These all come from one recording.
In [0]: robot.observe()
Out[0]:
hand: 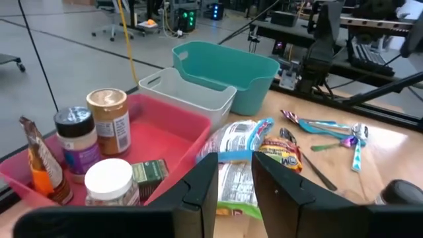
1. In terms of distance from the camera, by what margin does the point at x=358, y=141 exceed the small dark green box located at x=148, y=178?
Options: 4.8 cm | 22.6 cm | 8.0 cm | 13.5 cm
22.6 cm
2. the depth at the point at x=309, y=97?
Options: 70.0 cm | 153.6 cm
70.0 cm
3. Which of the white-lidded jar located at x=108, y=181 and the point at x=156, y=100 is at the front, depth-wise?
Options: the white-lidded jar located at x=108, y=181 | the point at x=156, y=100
the white-lidded jar located at x=108, y=181
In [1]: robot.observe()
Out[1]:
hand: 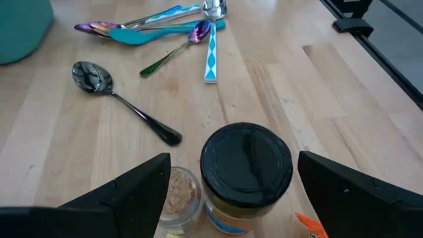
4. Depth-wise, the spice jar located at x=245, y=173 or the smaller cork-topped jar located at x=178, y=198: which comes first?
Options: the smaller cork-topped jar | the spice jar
the spice jar
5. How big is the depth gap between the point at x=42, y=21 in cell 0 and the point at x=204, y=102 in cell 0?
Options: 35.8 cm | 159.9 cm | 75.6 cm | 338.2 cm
338.2 cm
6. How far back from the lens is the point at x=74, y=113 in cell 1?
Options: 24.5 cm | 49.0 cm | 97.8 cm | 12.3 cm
24.5 cm
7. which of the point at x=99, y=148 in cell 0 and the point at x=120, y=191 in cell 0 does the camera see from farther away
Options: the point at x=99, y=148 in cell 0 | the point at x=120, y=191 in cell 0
the point at x=99, y=148 in cell 0
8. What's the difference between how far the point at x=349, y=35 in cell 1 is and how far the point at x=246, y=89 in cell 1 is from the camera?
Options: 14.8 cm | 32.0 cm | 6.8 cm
6.8 cm
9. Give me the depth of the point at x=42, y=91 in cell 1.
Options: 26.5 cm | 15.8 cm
26.5 cm
